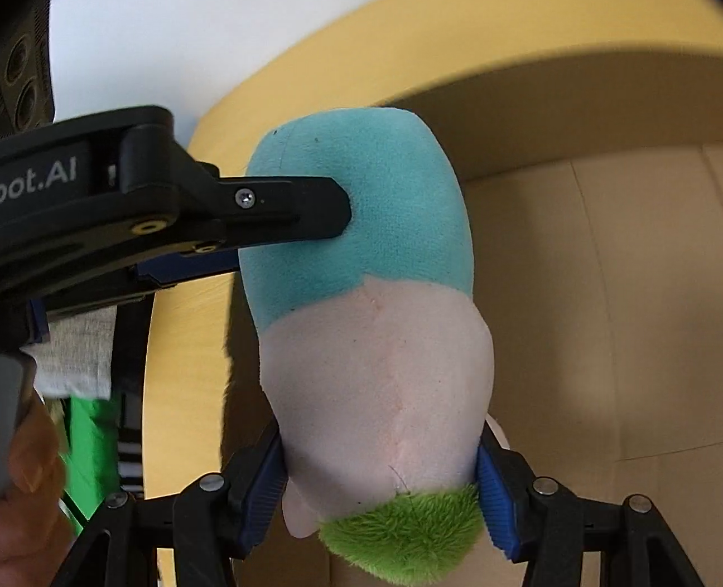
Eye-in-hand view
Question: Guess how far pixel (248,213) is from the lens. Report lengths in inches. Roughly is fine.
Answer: Its depth is about 3 inches.

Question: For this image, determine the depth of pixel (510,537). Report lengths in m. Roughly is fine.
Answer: Roughly 0.06 metres from the viewpoint.

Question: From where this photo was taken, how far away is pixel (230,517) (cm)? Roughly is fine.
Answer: That's 6 centimetres.

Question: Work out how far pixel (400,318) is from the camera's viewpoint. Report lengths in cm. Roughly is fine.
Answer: About 9 centimetres from the camera.

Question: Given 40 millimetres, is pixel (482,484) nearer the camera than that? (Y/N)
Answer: N

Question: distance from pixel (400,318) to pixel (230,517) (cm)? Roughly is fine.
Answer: 7 centimetres or so.

